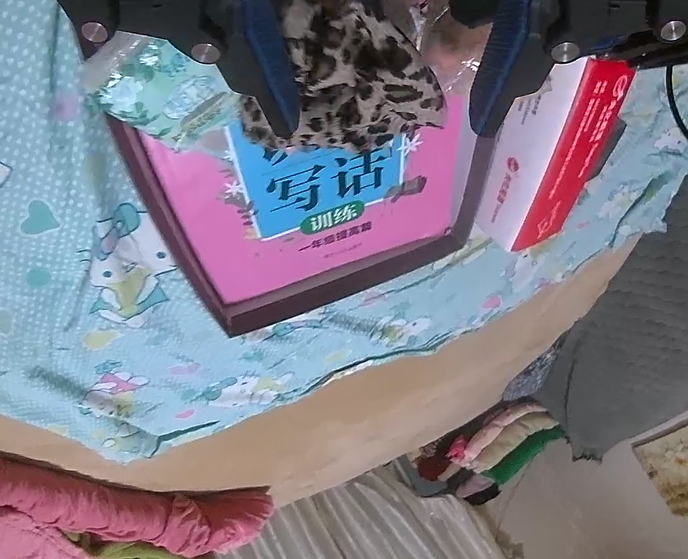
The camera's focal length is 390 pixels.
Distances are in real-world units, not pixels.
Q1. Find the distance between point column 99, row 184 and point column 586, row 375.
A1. Approximately 1.651m.

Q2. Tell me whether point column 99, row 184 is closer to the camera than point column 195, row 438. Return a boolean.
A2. True

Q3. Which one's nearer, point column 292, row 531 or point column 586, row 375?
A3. Point column 586, row 375.

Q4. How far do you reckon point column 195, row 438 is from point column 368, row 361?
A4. Approximately 0.291m.

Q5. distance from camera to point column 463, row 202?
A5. Approximately 0.317m.

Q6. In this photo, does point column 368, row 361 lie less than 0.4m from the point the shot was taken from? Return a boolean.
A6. False

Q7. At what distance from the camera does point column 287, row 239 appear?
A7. Approximately 0.288m.

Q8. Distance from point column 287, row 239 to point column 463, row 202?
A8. Approximately 0.151m.

